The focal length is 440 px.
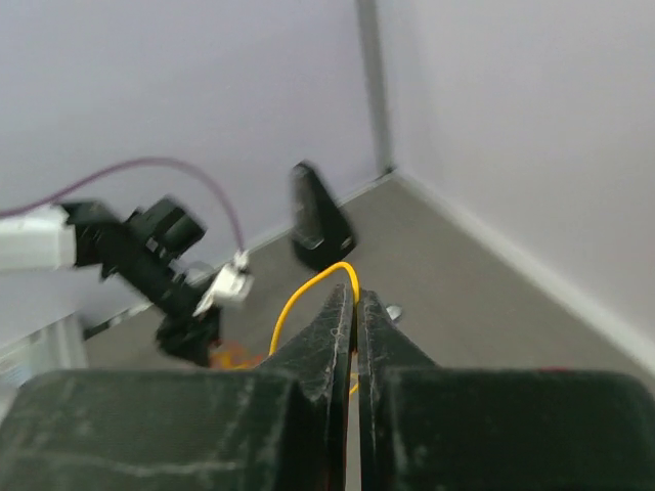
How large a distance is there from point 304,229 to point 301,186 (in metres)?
0.092

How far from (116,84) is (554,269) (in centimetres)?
75.8

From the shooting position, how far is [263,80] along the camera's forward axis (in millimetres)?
809

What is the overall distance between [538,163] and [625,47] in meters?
0.207

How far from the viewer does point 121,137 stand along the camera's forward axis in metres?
0.748

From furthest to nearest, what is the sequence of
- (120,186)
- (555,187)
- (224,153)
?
(224,153) > (120,186) > (555,187)

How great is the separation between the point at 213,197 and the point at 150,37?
0.305m

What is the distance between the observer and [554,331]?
65.4 centimetres

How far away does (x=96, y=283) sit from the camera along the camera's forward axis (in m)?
0.876

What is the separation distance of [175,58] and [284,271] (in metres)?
0.406

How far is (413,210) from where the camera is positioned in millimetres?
913

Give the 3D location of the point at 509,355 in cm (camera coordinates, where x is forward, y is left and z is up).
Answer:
(64.3, -27.3, -16.5)

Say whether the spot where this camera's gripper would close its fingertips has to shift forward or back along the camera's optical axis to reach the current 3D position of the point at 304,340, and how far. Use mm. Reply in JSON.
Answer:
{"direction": "back", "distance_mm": 52}

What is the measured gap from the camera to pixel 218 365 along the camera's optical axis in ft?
2.423

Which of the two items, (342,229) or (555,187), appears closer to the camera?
(555,187)

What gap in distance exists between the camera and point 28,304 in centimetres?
83.2

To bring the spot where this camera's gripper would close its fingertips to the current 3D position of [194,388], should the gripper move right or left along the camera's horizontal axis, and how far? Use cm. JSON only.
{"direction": "left", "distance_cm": 1.9}

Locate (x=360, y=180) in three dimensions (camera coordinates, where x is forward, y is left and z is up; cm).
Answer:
(106.4, -8.2, 15.6)

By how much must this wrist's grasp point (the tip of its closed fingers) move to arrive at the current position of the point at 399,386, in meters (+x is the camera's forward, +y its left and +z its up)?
(-0.114, 0.003, 0.006)

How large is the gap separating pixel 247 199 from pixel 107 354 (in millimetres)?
383

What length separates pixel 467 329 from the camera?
0.690 m

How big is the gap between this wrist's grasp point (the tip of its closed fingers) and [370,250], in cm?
70.9

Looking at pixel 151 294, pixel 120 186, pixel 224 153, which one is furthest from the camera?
pixel 224 153

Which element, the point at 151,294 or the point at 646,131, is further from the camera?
the point at 151,294

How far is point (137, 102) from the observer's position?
730mm

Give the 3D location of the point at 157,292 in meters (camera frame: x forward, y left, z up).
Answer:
(0.578, 0.214, -0.059)
